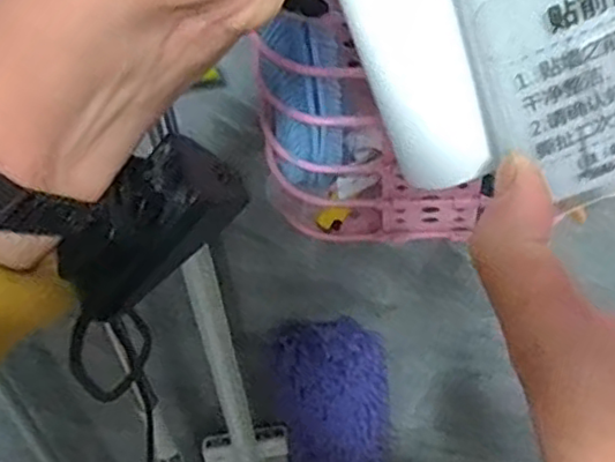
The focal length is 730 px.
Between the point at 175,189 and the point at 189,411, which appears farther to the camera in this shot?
the point at 189,411

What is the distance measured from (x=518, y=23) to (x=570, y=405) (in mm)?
97

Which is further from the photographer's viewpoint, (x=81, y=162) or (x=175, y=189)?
(x=175, y=189)

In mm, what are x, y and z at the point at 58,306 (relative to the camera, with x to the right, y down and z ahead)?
(-87, 27, 271)

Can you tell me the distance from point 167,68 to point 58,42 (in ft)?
0.093

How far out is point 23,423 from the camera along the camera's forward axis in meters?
1.071

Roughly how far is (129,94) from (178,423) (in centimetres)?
89.4

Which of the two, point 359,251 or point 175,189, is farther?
point 359,251

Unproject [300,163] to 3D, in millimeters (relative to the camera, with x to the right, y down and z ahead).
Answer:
(-5, -51, 551)

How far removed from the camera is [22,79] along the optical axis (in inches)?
7.66

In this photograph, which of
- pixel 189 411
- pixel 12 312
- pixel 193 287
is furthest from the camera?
pixel 189 411

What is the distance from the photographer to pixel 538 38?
17.5 cm

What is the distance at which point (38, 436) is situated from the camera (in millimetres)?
1086

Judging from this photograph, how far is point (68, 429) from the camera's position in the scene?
1.093 m

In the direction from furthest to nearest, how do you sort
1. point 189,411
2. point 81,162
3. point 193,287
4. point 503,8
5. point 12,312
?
point 189,411
point 193,287
point 12,312
point 81,162
point 503,8

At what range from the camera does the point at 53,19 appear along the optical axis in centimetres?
18.3

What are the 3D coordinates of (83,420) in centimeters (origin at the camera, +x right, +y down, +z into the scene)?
(-31.7, 27.0, 109.6)

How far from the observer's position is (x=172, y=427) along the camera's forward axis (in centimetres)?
103.8

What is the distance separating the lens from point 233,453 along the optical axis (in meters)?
1.083

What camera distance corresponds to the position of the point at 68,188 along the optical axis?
0.749 ft

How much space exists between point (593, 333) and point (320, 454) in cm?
96.0

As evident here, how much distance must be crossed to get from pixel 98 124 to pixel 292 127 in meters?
0.329

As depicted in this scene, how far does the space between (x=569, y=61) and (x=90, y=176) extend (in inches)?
5.62
